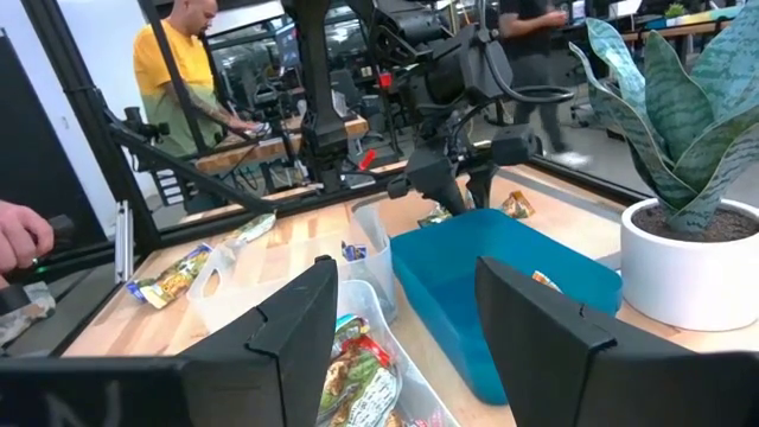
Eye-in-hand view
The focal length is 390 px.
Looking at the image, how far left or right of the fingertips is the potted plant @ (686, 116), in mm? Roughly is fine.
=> right: 206
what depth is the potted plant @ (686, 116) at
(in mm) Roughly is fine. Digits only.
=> 268
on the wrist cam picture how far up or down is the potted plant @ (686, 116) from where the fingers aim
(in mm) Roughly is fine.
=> up: 25
